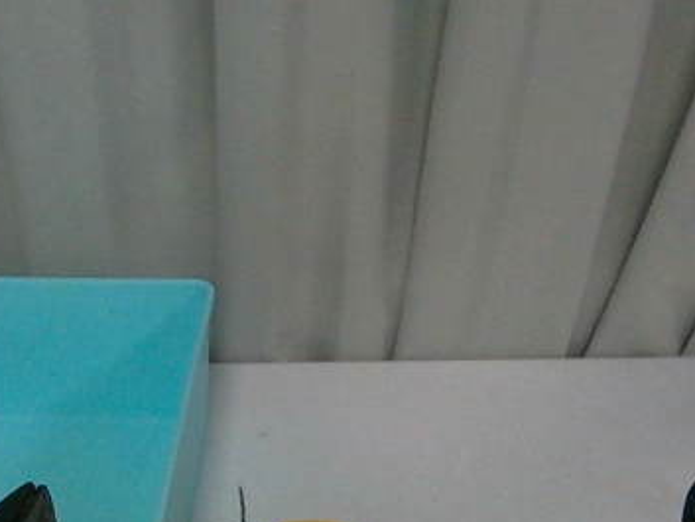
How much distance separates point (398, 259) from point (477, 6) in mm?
170

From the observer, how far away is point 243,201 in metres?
0.49

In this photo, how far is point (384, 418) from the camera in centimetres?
51.7

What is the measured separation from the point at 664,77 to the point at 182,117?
0.29 m

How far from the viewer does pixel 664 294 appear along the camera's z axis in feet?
1.88

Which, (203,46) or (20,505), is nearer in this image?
(20,505)

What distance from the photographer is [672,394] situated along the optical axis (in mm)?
562

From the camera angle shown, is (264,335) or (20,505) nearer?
(20,505)

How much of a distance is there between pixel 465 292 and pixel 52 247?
0.28 m

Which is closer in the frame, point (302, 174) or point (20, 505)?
point (20, 505)

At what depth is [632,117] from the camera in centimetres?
50.0

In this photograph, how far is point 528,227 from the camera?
51.9cm

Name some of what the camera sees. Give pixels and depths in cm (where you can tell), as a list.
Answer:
- white table (566, 489): 47.1 cm
- blue bin (14, 353)

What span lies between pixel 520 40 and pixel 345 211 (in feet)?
0.47

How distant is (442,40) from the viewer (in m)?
0.45

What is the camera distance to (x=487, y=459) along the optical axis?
488 millimetres

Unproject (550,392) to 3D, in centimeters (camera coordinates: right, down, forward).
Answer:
(14.1, 9.3, 55.5)

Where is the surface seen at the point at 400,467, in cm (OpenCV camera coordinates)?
(3.2, 12.7, 47.7)
